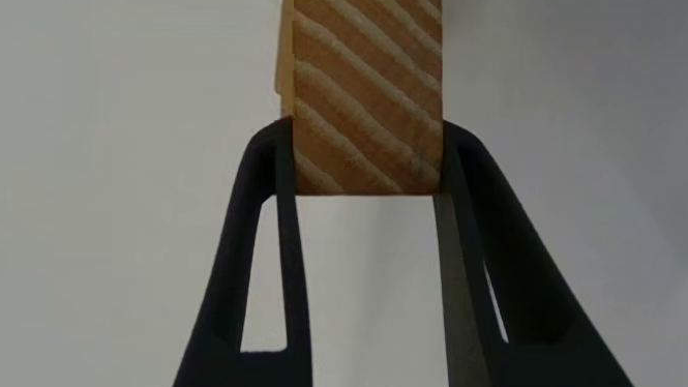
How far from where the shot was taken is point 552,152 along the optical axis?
0.626 ft

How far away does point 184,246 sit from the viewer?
0.818 feet

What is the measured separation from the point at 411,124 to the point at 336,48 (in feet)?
0.06

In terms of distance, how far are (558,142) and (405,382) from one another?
13.0 cm

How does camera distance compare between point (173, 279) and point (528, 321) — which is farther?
point (173, 279)

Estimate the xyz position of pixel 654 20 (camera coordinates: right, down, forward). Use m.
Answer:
(0.075, -0.042, 0.162)

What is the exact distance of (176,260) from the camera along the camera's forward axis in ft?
0.84

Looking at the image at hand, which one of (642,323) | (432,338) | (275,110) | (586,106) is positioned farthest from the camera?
(432,338)

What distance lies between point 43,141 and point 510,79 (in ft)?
0.52

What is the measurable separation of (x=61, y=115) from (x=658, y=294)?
20.3 cm

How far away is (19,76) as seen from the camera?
21.3cm

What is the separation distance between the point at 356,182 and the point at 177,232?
0.491 feet

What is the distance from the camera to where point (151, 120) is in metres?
0.21

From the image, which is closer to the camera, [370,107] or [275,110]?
[370,107]

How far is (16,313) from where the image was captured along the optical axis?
0.30 metres

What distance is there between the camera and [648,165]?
0.614 ft

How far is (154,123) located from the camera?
0.21 m

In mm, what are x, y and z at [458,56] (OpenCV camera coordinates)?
(30, -37, 177)

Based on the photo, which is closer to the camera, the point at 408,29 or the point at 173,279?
the point at 408,29

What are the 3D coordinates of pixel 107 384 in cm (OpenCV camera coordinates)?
(-11.6, 9.3, 32.6)

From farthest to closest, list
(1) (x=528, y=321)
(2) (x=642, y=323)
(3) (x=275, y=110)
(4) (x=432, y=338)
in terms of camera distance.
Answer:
(4) (x=432, y=338)
(2) (x=642, y=323)
(3) (x=275, y=110)
(1) (x=528, y=321)

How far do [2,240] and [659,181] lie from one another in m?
0.24

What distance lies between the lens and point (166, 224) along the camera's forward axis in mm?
243
